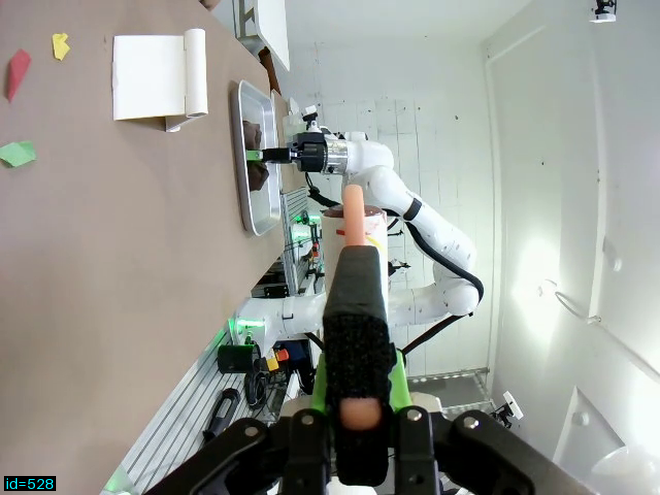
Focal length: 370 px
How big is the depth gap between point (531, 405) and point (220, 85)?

Point (531, 405) is 224cm farther back.

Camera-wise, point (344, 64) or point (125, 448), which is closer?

Point (125, 448) is the nearer one.

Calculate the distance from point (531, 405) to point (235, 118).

~344cm

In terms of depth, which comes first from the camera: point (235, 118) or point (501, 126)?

Point (235, 118) is closest.

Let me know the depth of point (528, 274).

Close to 310cm.

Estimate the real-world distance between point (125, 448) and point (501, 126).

They're about 385cm apart.

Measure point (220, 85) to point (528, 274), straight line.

approx 320cm

